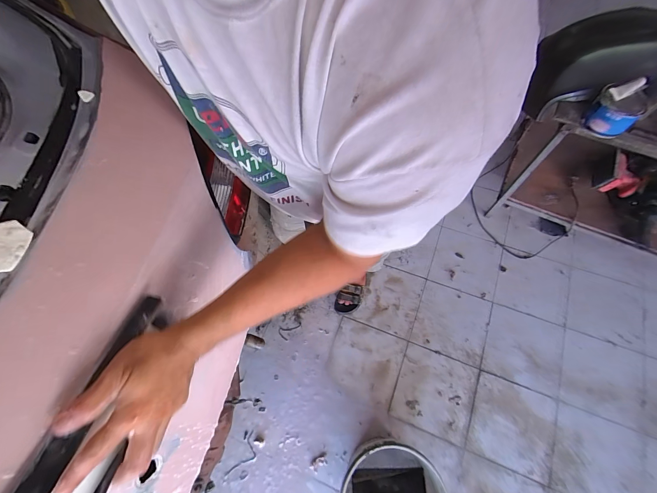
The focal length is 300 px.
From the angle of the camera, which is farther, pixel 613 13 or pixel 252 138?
pixel 613 13

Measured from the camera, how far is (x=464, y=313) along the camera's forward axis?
1308 millimetres

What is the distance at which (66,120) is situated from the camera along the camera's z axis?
0.37 metres

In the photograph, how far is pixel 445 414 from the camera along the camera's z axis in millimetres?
1148

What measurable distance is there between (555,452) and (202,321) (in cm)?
139.5

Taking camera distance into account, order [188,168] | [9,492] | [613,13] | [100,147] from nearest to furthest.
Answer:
[9,492], [100,147], [188,168], [613,13]

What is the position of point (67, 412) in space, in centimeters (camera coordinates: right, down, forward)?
(-24.5, 15.6, 28.1)

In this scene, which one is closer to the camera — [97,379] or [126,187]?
[97,379]

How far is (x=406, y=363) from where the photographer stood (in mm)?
1233

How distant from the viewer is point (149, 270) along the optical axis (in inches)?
14.72

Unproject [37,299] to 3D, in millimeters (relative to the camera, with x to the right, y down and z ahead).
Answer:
(-290, 53, 300)

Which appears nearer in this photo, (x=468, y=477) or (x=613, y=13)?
(x=468, y=477)

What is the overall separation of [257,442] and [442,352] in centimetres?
81.1

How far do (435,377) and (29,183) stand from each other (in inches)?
51.59

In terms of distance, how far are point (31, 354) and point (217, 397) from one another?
29.5 cm

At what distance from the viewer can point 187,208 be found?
1.390 feet

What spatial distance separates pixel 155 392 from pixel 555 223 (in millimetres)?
1651

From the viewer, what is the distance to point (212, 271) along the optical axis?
47.0 cm

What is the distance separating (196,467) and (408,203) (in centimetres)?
55.3

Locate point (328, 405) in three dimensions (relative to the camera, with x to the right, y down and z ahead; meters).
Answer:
(0.002, 0.636, 1.185)

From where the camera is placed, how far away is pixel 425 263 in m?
1.40

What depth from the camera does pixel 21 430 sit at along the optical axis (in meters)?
0.27

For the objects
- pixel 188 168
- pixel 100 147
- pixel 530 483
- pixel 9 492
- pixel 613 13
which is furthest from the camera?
pixel 613 13
